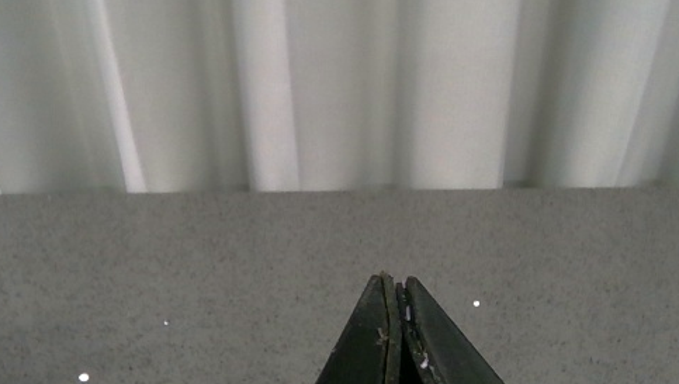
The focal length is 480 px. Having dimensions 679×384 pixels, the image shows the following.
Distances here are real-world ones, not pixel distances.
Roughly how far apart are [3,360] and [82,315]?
6.6 cm

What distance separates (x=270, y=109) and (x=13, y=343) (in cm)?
32.1

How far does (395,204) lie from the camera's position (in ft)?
1.817

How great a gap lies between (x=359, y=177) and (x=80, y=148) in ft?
1.099

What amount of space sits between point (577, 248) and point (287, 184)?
0.321m

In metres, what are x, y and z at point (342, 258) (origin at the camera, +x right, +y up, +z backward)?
(0.002, -0.064, -0.482)

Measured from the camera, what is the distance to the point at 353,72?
51.4 cm

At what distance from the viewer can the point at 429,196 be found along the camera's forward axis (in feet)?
1.855

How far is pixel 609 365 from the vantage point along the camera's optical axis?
0.382 meters

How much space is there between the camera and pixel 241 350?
0.394 metres

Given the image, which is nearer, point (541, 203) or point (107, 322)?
point (107, 322)

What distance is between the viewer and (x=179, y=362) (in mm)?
383

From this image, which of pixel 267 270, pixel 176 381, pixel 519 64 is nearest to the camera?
pixel 176 381

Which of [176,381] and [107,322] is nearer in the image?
[176,381]

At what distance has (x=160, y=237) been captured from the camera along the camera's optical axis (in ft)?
1.661

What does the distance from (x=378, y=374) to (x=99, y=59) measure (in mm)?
521

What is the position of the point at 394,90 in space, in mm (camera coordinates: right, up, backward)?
(61, 113, -532)

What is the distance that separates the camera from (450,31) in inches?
19.05

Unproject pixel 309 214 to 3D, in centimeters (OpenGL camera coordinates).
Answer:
(-3.3, -2.4, -53.8)

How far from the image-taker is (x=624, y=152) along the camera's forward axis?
552mm

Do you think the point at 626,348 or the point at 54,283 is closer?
the point at 626,348

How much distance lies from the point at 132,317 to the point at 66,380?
0.229 feet

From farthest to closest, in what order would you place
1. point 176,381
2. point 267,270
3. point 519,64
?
point 519,64, point 267,270, point 176,381
